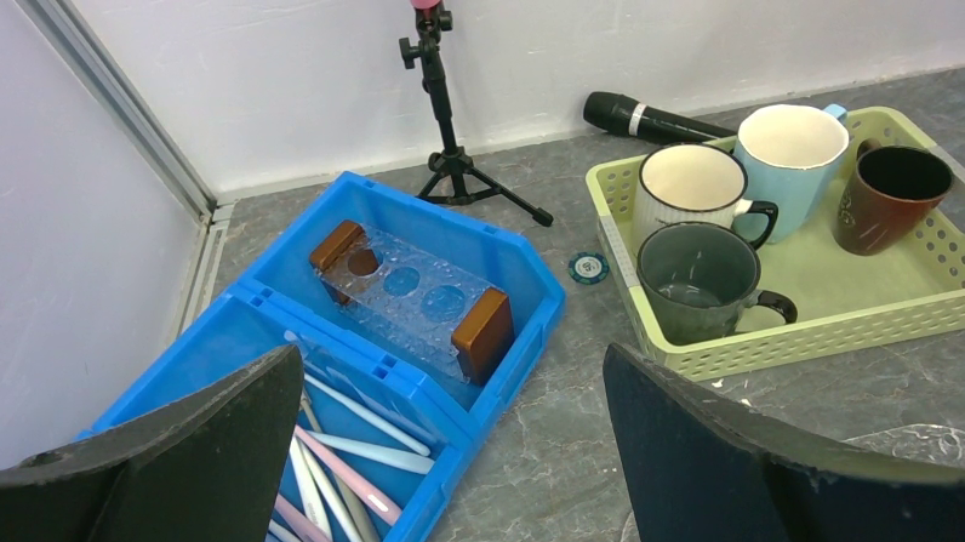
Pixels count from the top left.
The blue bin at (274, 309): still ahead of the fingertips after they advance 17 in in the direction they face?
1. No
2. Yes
1
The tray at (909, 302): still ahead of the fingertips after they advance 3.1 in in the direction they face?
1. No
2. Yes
2
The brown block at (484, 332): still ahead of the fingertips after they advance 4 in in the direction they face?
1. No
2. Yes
2
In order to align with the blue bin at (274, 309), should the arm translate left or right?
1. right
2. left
2
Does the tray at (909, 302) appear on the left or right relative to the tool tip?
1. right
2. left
1
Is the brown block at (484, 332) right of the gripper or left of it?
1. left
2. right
2
